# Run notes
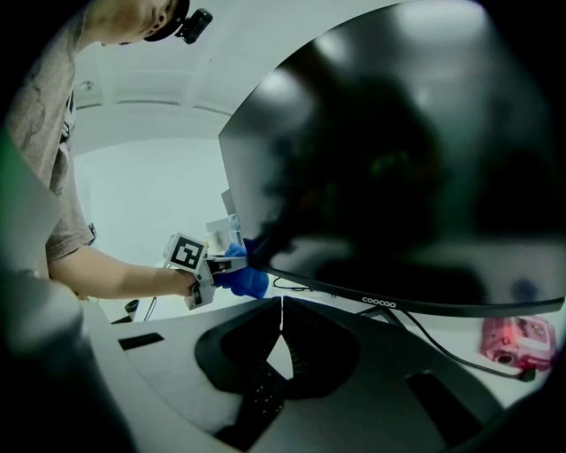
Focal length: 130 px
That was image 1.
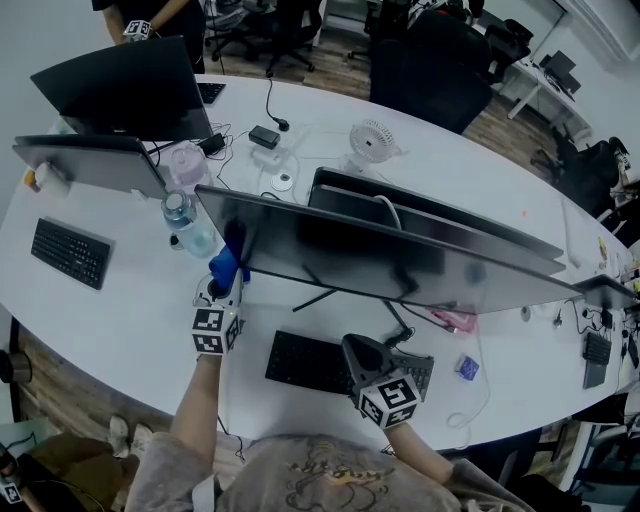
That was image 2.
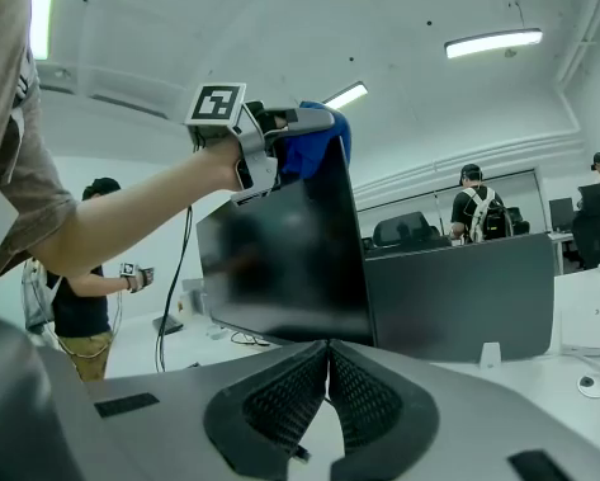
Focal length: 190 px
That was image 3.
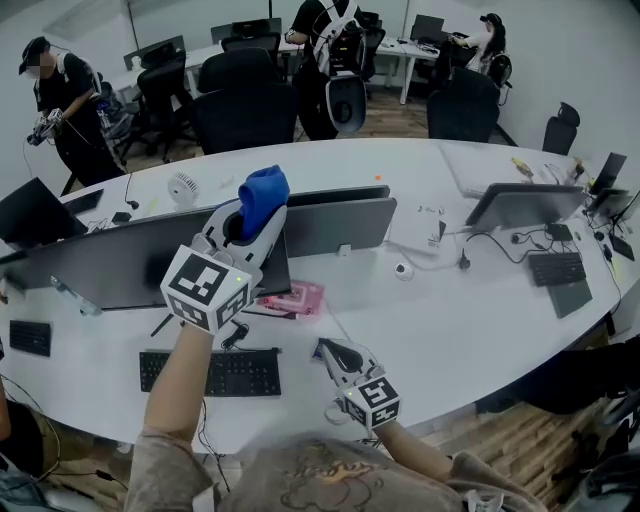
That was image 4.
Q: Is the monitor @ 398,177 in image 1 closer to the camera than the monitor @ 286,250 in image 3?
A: yes
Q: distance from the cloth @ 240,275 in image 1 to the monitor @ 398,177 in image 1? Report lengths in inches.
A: 14.1 inches
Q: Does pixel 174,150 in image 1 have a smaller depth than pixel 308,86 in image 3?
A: yes
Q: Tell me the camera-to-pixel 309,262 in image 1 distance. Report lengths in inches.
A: 7.9 inches
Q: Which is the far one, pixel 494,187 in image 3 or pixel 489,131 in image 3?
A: pixel 494,187 in image 3
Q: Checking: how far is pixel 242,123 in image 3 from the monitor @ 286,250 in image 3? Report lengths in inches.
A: 8.5 inches
